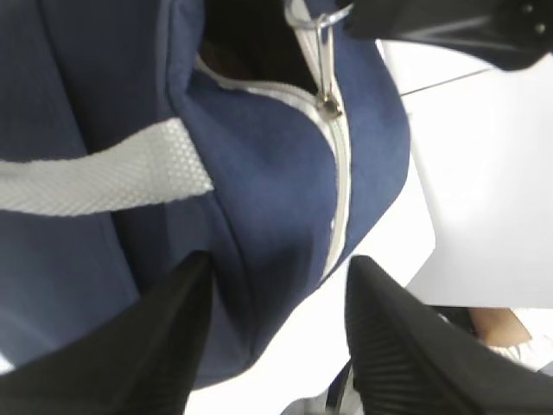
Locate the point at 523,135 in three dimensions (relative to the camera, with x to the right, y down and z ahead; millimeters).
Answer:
(392, -92, 682)

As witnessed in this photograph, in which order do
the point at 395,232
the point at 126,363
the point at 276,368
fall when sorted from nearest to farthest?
the point at 126,363
the point at 276,368
the point at 395,232

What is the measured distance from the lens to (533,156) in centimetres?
68.1

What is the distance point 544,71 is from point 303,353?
561 mm

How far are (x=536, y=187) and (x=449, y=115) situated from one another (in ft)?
0.584

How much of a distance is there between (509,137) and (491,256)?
21.2 cm

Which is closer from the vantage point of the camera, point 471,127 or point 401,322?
point 401,322

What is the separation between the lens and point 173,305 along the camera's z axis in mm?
90

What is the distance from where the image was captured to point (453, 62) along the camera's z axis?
71.1cm

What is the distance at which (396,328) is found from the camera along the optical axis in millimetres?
87

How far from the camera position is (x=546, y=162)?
2.208 ft

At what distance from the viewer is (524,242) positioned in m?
0.721

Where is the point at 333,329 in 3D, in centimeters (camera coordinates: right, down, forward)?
(6.0, 14.4, 45.1)

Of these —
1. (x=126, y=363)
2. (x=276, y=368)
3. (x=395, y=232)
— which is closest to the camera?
(x=126, y=363)

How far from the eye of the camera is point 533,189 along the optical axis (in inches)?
27.29

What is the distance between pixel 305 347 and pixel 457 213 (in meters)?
0.479

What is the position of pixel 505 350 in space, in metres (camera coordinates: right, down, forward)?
(0.430, 0.295, 0.804)

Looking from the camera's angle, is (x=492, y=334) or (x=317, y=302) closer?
(x=317, y=302)

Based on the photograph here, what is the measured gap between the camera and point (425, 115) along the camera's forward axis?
29.84 inches

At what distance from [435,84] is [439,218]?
0.243m

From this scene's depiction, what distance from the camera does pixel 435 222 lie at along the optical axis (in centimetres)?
80.0

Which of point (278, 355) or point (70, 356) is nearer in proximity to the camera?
point (70, 356)

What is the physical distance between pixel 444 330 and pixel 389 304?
14 millimetres
